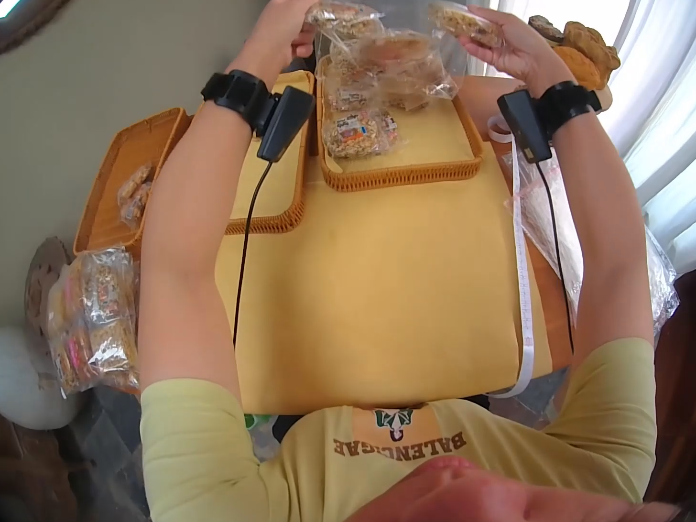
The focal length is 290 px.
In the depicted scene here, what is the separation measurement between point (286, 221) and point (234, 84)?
0.218 m

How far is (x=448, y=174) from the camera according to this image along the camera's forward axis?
395 millimetres

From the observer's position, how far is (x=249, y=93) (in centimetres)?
19.8

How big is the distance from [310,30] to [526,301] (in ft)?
1.376

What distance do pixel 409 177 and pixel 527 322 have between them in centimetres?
26.2

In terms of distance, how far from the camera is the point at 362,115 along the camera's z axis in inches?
15.89

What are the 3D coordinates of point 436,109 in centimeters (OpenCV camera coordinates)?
(15.6, -27.0, 45.6)

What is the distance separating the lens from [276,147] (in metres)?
0.238

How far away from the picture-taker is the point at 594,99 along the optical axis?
0.555ft

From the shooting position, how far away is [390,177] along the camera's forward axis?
1.315ft

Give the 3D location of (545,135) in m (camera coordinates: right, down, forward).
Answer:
(0.182, -0.114, 0.206)

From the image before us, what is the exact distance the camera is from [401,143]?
1.435ft

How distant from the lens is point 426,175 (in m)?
0.400

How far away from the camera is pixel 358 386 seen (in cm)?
33.3

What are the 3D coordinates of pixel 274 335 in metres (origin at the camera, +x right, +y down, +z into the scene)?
(-0.095, 0.097, 0.365)
